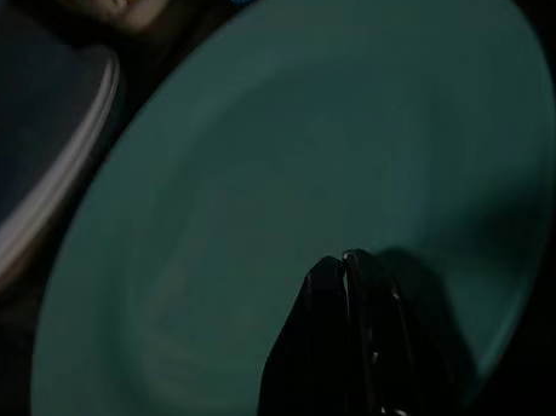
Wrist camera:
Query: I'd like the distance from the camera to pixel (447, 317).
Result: 3.7 in
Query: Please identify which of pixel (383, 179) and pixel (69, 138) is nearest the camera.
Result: Pixel (383, 179)
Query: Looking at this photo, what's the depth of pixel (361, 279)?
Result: 3.6 in
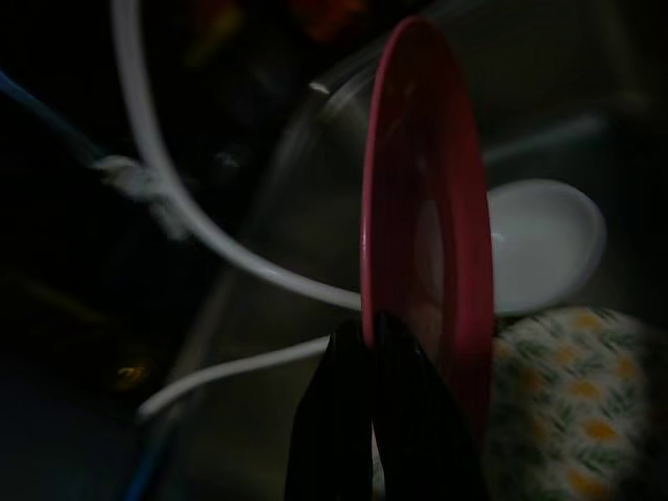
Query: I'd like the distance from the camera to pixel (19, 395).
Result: 10.3 in
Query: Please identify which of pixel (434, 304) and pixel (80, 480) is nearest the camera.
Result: Pixel (434, 304)
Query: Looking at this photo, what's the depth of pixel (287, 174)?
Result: 18.6 in
